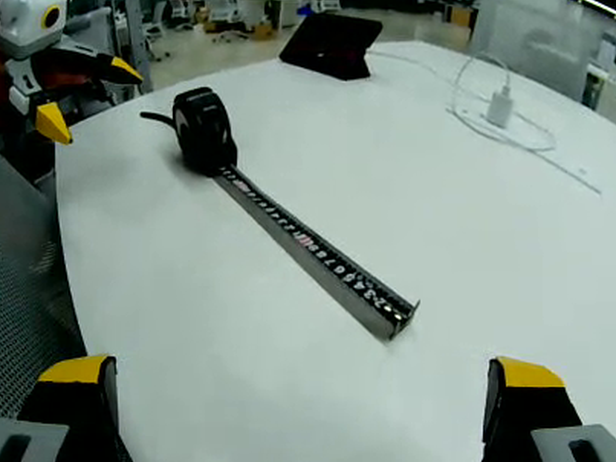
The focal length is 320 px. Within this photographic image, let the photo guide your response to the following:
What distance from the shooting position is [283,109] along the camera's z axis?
17.92 inches

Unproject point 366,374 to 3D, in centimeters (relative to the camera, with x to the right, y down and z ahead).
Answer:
(3.6, 8.9, 18.6)

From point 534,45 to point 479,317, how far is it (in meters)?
1.13

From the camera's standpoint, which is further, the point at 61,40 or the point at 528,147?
the point at 528,147

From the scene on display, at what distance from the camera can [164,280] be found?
233 millimetres

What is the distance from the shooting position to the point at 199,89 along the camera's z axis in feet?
1.01

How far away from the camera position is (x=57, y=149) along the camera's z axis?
405 mm

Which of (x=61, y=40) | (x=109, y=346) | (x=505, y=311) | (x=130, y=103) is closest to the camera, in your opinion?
(x=109, y=346)

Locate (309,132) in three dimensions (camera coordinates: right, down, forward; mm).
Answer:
(2, -127, 405)

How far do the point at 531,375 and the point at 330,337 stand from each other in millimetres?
136

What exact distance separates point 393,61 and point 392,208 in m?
0.56

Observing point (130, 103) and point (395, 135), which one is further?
point (130, 103)

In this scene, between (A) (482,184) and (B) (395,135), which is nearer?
(A) (482,184)

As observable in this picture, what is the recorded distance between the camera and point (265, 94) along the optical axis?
504 millimetres

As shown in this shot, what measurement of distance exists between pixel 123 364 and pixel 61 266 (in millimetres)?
162

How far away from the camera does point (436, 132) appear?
41.7 cm

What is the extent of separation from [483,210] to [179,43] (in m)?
4.60

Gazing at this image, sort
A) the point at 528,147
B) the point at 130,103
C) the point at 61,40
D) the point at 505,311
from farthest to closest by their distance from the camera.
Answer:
the point at 130,103
the point at 528,147
the point at 61,40
the point at 505,311

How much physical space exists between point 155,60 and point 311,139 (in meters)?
3.76

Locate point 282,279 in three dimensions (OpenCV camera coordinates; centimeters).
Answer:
(-1.9, 3.6, 23.9)

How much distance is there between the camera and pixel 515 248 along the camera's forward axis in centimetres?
26.0

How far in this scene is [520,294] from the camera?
0.734 feet

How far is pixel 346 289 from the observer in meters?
0.22
